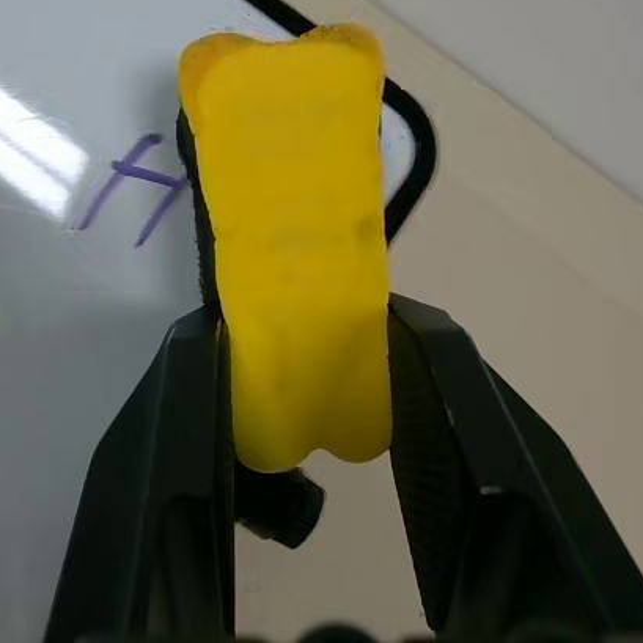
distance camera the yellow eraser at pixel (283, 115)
3.7 in
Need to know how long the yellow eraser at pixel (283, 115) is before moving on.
2.6 in
